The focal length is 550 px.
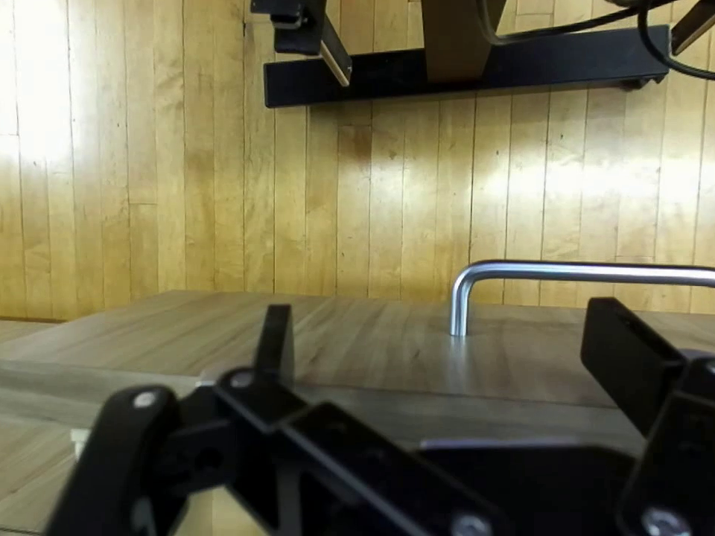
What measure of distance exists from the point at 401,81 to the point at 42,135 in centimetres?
70.7

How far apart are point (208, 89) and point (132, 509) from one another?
1.008 metres

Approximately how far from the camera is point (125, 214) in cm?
102.7

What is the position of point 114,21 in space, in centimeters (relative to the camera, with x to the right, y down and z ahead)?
(-45.6, -46.3, 100.6)

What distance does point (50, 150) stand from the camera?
40.89 inches

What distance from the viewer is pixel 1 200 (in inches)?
41.73

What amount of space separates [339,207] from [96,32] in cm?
57.1

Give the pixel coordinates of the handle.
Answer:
[599,270]

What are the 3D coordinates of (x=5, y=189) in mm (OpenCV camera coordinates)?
(-699, -156, 1057)

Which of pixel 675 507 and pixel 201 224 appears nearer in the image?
pixel 675 507

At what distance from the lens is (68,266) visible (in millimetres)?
1052

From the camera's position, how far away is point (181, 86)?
0.996 metres

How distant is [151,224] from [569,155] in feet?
2.474

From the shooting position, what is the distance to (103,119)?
102.0 cm

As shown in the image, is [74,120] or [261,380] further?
[74,120]

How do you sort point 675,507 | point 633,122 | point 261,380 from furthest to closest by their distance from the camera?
point 633,122 → point 261,380 → point 675,507

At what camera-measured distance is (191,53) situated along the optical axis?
99.1 cm

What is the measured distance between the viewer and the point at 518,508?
84 mm
